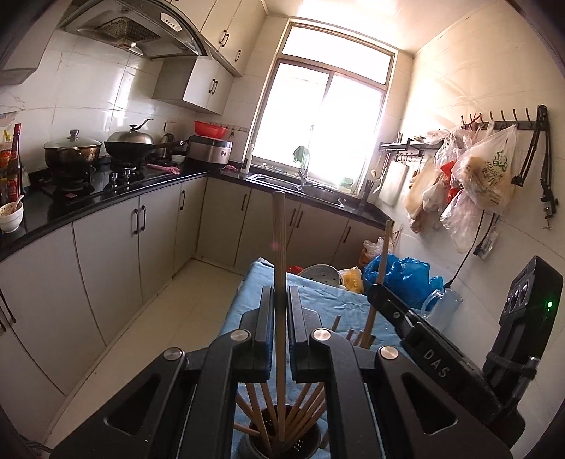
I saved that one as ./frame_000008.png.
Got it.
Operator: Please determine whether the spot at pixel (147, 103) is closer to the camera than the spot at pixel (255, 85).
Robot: yes
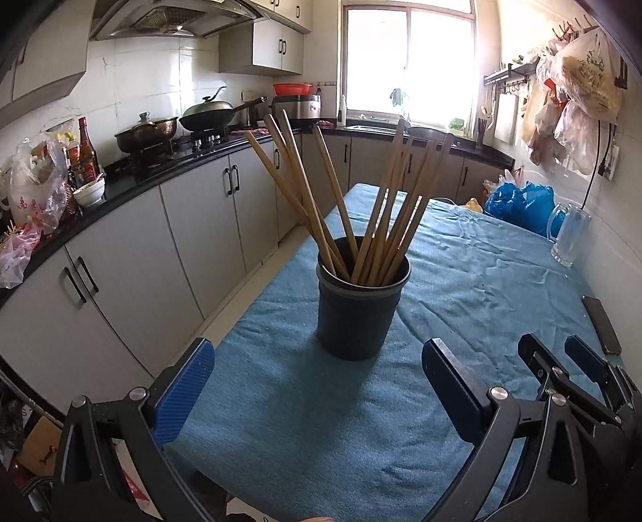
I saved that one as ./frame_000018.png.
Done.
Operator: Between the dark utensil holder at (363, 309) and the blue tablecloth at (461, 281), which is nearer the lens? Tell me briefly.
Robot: the dark utensil holder
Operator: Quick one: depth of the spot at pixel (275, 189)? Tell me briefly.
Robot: Close to 1.44 m.
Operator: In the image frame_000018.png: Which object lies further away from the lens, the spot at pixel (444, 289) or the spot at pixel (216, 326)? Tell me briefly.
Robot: It would be the spot at pixel (216, 326).
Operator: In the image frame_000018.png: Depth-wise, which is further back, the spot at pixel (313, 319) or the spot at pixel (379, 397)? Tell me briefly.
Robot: My answer is the spot at pixel (313, 319).
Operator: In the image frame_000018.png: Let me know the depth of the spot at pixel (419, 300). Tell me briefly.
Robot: 0.31 m, roughly.
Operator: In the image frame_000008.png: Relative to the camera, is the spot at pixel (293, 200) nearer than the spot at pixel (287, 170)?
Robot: yes
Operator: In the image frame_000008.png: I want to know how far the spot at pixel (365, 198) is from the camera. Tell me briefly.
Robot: Roughly 1.88 m.
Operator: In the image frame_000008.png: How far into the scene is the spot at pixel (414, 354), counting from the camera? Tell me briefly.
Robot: It's about 0.08 m away.
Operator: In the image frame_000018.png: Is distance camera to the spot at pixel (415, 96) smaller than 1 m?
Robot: no
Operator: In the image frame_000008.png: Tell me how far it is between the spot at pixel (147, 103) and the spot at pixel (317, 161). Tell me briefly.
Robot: I'd say 1.60 m.
